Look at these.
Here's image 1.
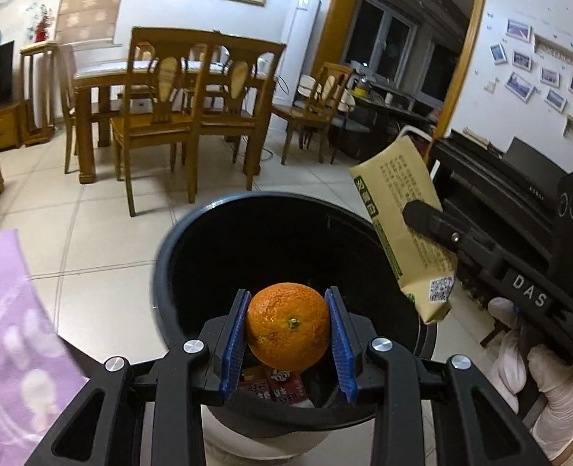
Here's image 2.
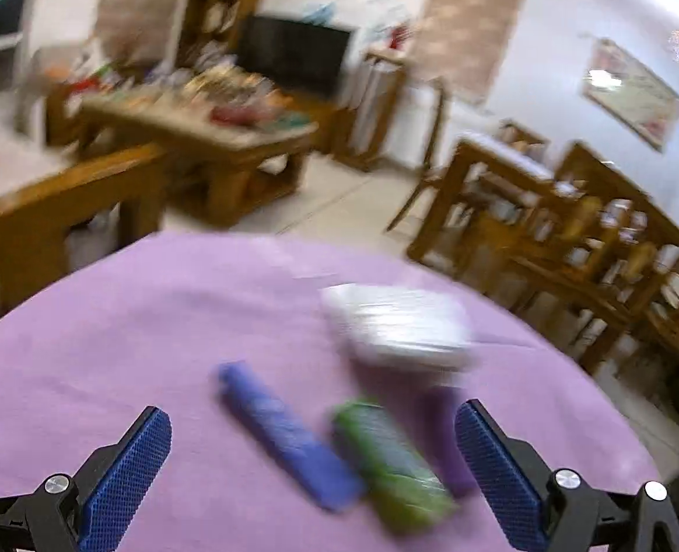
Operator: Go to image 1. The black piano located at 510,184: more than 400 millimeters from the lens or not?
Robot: Yes
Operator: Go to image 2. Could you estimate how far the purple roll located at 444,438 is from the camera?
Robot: Roughly 205 millimeters
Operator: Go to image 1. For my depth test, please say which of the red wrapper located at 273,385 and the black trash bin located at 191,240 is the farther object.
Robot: The red wrapper
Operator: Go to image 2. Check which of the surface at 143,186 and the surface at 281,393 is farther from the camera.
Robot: The surface at 143,186
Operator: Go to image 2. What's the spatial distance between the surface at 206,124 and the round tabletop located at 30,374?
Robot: Roughly 1724 millimeters
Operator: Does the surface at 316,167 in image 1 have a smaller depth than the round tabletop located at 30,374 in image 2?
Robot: No
